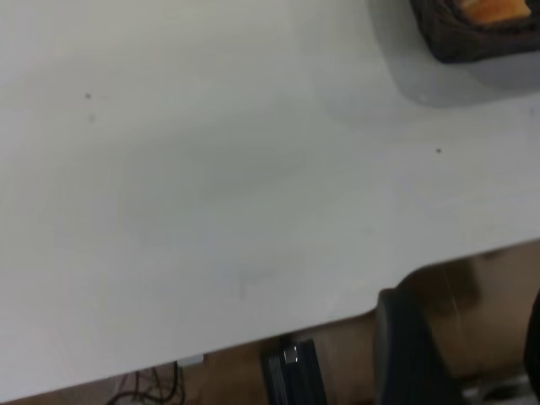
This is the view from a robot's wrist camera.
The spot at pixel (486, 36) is 9.0cm above the table.
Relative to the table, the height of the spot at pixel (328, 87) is 0.0cm.
